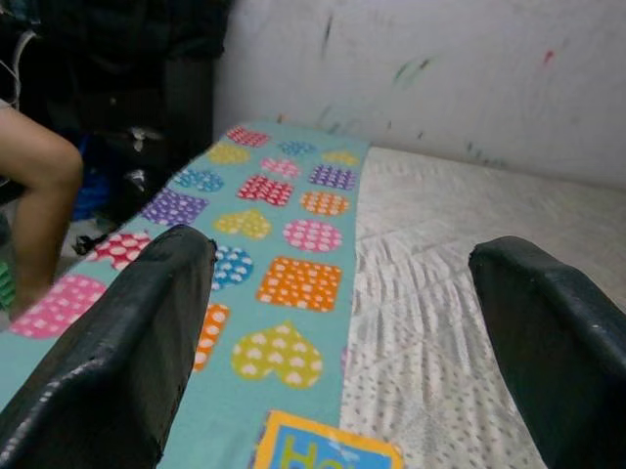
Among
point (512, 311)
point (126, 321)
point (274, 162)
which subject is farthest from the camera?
point (274, 162)

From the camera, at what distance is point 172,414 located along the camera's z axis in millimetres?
80

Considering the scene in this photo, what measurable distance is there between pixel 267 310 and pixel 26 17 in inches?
46.26

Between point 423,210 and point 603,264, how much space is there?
412 mm

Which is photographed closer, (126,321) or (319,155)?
(126,321)

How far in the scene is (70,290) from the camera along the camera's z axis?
605 millimetres

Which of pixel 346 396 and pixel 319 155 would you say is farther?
pixel 319 155

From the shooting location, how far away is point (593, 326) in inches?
2.45

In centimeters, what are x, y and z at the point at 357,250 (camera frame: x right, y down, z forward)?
(9.1, 3.7, 82.0)

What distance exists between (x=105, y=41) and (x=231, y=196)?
55.5 centimetres

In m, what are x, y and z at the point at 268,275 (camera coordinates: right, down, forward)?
(-0.079, 0.075, 0.709)

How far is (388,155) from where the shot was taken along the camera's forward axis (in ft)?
4.448

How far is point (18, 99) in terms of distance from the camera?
109.7cm

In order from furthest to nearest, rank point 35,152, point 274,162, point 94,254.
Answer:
point 274,162 → point 35,152 → point 94,254

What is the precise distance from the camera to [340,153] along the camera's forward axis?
128.0 cm

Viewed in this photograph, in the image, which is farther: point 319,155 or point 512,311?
point 319,155

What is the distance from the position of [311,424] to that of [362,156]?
3.180 ft

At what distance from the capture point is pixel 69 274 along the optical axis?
0.636 meters

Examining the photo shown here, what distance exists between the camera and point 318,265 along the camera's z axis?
757mm

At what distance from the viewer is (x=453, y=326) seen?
0.656 meters

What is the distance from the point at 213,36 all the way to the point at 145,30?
0.631 ft

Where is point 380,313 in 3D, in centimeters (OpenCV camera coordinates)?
(11.0, 13.3, 66.1)

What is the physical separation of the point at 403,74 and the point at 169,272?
141.9cm
